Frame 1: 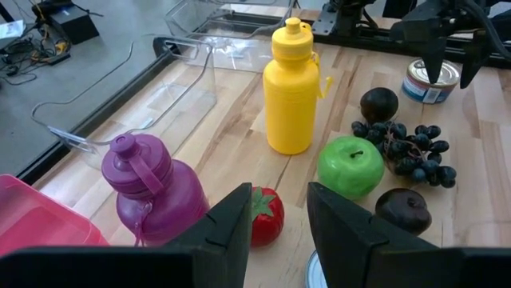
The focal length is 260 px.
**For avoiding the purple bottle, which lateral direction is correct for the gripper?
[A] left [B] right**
B

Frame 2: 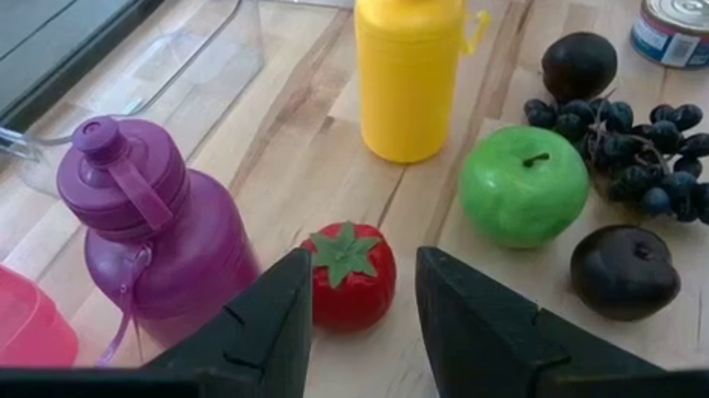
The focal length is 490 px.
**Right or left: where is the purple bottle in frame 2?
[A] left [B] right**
A

